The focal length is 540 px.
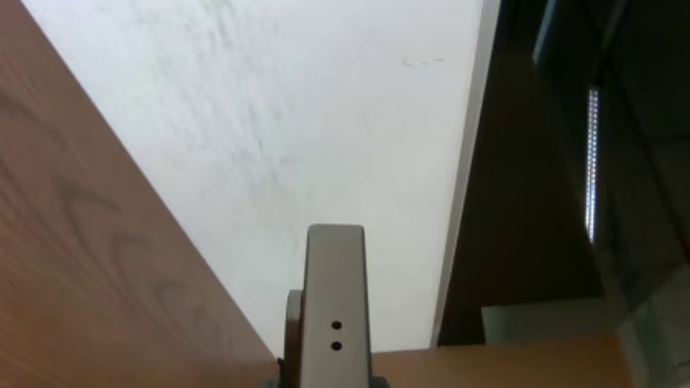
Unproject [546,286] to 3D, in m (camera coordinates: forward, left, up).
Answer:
(1.239, -0.469, -0.217)

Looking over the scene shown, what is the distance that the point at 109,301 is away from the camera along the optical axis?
50.2 centimetres

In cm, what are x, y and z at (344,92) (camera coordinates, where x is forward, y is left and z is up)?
(51.5, 0.1, 9.6)

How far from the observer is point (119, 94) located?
0.499 meters

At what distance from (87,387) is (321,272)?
443 mm

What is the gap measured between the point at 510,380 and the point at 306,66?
896mm

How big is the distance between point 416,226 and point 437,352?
55.0cm

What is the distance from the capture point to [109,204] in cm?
52.0

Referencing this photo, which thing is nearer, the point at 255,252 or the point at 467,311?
the point at 255,252

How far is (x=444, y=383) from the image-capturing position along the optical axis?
1139mm

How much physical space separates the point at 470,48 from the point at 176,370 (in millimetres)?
503

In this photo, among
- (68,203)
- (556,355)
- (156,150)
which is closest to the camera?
(68,203)

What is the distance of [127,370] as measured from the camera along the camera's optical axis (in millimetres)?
523

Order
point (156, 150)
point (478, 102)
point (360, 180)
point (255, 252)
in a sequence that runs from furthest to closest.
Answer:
point (255, 252) > point (360, 180) > point (156, 150) > point (478, 102)

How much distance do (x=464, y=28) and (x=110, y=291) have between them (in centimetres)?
40.2

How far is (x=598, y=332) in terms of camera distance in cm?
113.9

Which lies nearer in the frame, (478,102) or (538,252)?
(478,102)

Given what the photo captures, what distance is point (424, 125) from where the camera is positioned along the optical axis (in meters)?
0.561

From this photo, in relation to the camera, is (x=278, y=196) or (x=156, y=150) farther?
(x=278, y=196)

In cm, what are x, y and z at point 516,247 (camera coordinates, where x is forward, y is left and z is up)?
(114.2, -36.8, -11.5)

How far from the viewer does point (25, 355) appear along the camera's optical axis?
373 mm

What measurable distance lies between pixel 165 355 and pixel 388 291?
429 millimetres

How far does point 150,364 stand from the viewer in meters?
0.577
